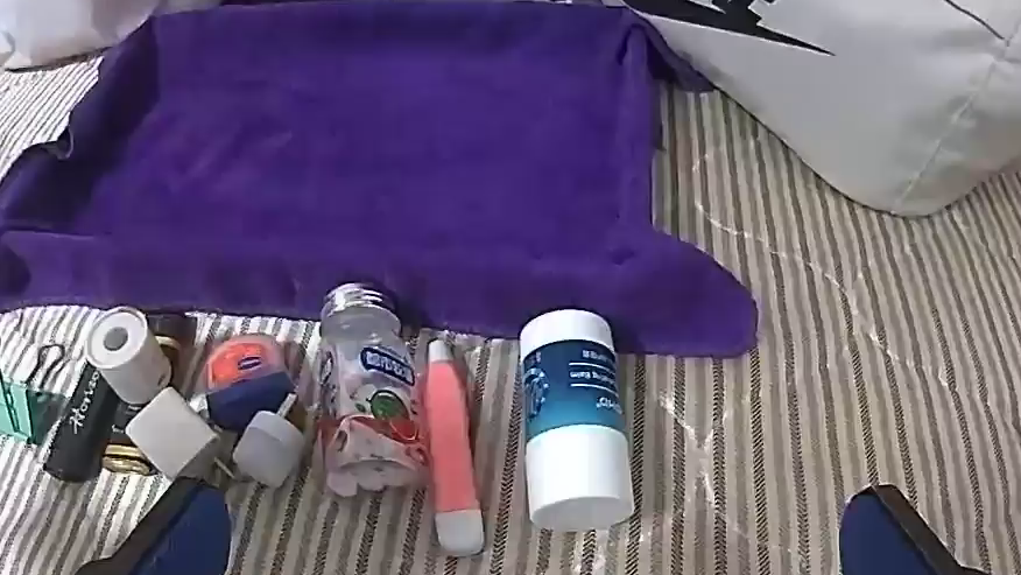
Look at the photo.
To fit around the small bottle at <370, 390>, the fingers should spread 1.4 inches.
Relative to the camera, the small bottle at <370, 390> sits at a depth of 9.6 inches.
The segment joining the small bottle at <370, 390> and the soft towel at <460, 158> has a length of 6.2 inches.
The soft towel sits 14.3 inches from the camera.
